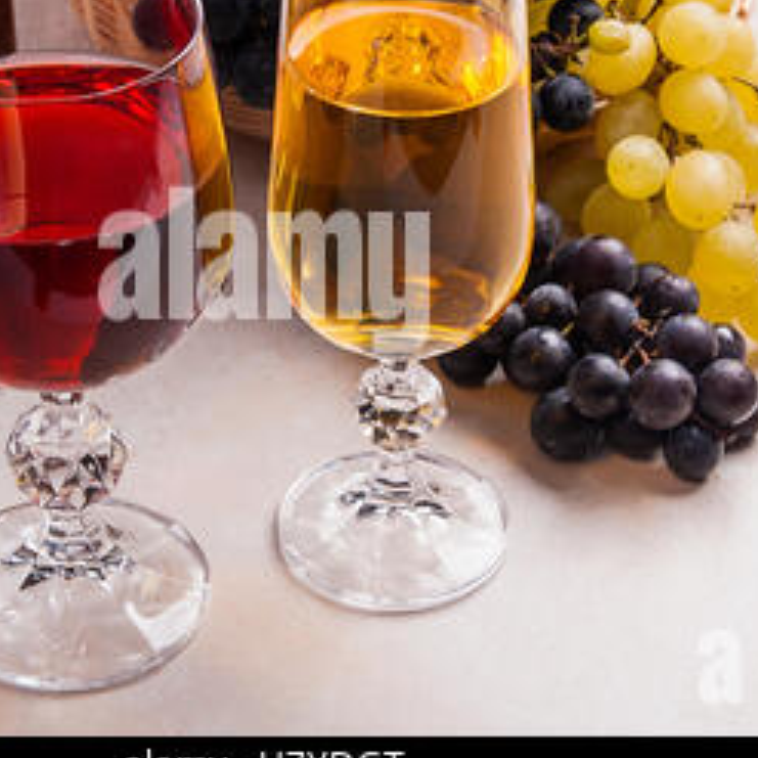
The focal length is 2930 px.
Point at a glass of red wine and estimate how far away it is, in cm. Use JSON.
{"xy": [50, 271], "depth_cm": 63.8}
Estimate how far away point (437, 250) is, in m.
0.673
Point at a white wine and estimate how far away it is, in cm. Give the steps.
Position in the image: (403, 161)
Edges: (397, 1), (412, 357)
Size in the image = √((412 − 397)² + (357 − 1)²) = 356 px
Physical size ≈ 8.2 cm
Depth = focal length × physical size / size in the image = 2930 × 8.2 / 356 = 67.5 cm
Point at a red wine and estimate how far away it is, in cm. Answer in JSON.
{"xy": [38, 219], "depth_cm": 64.4}
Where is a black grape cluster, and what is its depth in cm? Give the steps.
Position in the image: (618, 360)
Edges: (514, 305), (756, 434)
Size in the image = √((756 − 514)² + (434 − 305)²) = 274 px
Physical size ≈ 7.1 cm
Depth = focal length × physical size / size in the image = 2930 × 7.1 / 274 = 75.9 cm
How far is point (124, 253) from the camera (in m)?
0.644
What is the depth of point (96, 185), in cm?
65.0
